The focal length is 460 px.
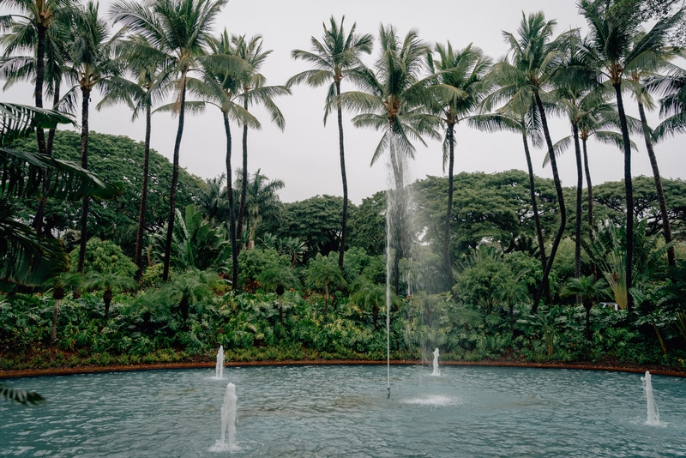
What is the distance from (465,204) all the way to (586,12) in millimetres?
17959

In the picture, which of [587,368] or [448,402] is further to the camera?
[587,368]

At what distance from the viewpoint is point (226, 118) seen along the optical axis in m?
21.3

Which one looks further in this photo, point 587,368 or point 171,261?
point 171,261

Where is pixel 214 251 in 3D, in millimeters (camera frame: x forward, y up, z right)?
(24203, -1208, -6816)

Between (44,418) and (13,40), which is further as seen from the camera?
(13,40)

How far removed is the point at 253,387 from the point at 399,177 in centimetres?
1203

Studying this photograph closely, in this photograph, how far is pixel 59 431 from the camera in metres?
7.18

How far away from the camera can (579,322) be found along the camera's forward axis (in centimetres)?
1678

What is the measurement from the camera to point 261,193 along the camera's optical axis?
38.7 metres

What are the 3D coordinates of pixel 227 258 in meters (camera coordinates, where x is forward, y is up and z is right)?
(26.00, -1.69, -6.59)

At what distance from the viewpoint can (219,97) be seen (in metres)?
19.0

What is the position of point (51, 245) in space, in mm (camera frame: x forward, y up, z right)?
(5512, -202, -3535)

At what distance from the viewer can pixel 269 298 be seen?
18.6m

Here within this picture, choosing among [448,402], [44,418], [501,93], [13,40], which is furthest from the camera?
[501,93]

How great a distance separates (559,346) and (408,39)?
14.1 metres

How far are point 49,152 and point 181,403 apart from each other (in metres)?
13.2

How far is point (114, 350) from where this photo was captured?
14.0m

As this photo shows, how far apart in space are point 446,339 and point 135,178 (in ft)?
84.5

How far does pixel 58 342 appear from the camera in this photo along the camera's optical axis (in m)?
13.7

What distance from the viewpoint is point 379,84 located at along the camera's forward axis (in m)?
20.0

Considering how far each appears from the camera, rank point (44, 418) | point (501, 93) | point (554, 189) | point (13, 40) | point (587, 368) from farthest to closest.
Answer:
point (554, 189) > point (501, 93) > point (13, 40) > point (587, 368) > point (44, 418)

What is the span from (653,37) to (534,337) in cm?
1065
